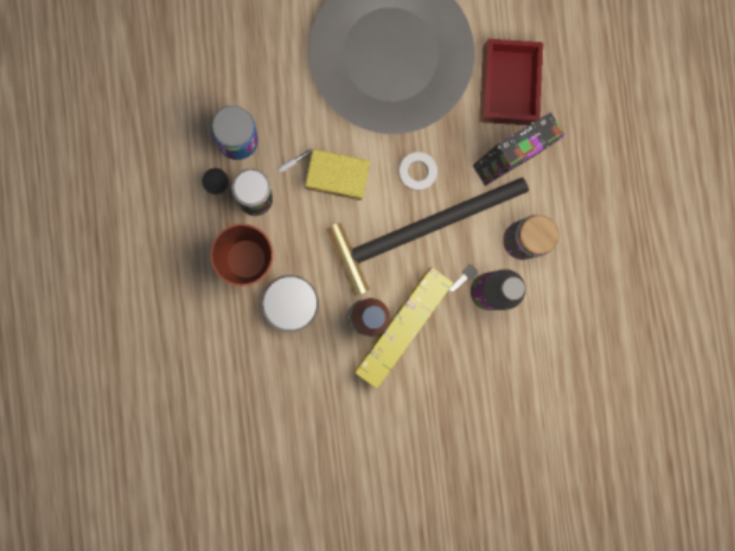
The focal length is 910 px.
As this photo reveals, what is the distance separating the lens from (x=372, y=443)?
1.374 m

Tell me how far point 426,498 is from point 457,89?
62.2 centimetres

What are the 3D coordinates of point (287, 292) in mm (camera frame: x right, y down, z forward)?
(-118, 26, 1339)

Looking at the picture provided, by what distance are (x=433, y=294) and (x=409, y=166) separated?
205mm

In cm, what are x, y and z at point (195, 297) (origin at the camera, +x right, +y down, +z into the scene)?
(-25.9, 3.3, 136.3)

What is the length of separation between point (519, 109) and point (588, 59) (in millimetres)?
135

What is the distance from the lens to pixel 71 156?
4.454 ft

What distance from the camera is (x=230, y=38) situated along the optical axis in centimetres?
138.3

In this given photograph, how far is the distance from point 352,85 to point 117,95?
1.173ft

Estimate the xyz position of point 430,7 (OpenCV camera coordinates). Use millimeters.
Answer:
(97, -412, 1398)

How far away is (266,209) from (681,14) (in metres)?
0.719

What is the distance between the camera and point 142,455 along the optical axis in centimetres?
134.7

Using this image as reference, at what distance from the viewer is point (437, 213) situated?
1376mm

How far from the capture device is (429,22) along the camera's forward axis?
1.402 meters

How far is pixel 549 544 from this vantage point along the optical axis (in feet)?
4.552

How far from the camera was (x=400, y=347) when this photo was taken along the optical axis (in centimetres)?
133.6

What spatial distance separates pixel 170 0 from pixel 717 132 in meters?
0.871

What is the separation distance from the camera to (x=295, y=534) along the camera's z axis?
1.359 m
